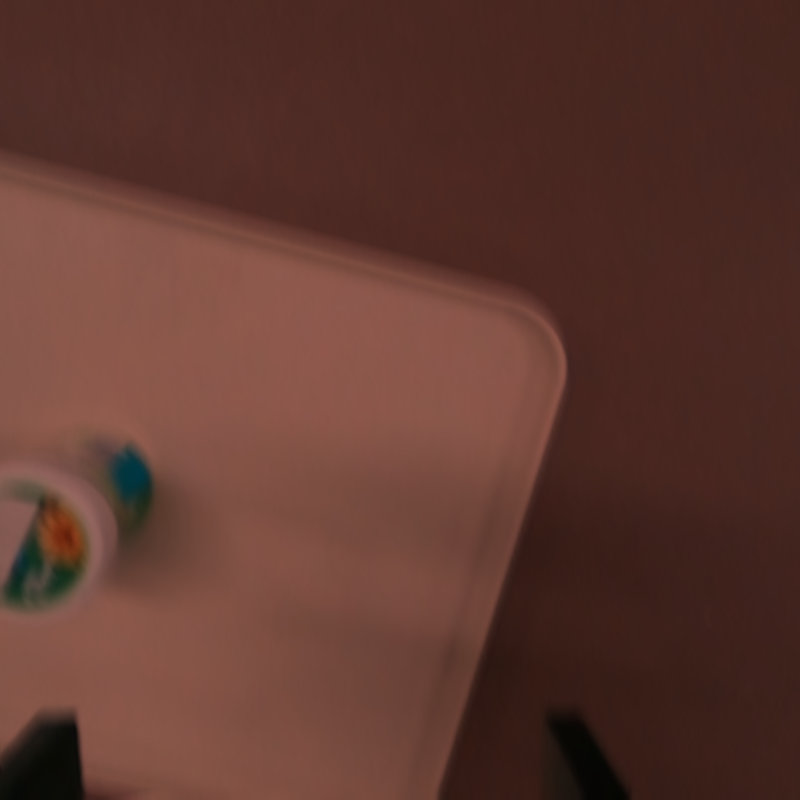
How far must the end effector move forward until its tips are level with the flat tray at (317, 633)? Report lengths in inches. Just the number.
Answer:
8.2
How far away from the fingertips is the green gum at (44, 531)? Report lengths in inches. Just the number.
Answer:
6.0
